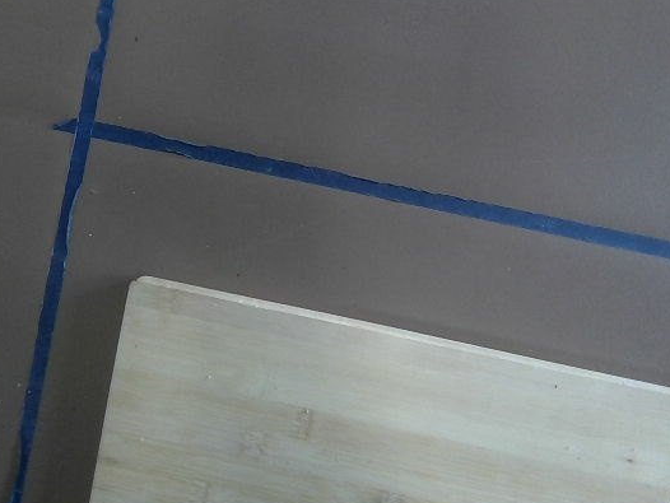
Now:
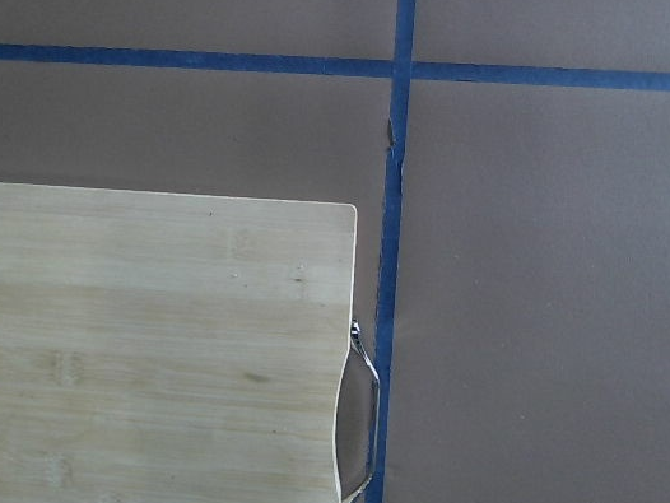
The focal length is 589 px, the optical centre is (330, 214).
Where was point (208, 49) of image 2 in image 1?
[563, 216]
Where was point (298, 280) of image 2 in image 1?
[630, 461]
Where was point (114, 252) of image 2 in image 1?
[453, 407]
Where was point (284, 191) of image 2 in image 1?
[616, 365]
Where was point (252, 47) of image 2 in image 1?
[608, 222]
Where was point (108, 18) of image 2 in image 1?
[468, 169]
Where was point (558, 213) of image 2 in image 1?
out of view
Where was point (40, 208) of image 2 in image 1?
[385, 353]
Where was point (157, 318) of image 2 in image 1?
[486, 476]
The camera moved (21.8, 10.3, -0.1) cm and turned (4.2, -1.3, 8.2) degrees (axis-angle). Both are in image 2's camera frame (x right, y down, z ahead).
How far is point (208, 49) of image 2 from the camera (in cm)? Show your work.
In image 1: (563, 216)
Lens distortion: small
With the camera's turn undone = (563, 216) rotated by (-4.2, 1.3, -8.2) degrees = (580, 225)
Disparity in x = 580 − 208 = 372 px
Pixels from centre = 580 − 330 = 250 px
Depth = (focal length × move right − pixels from centre × move ahead) ÷ disparity = (589 × 21.8 − 250 × (-0.1)) ÷ 372 = (12840.2 − (-25)) ÷ 372 = 12865.2 ÷ 372 = 34.6 cm
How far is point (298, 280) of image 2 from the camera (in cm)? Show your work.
In image 1: (630, 461)
Lens distortion: small
With the camera's turn undone = (630, 461) rotated by (-4.2, 1.3, -8.2) degrees = (694, 468)
Disparity in x = 694 − 298 = 396 px
Pixels from centre = 694 − 330 = 364 px
Depth = (focal length × move right − pixels from centre × move ahead) ÷ disparity = (589 × 21.8 − 364 × (-0.1)) ÷ 396 = (12840.2 − (-36.4)) ÷ 396 = 12876.6 ÷ 396 = 32.5 cm
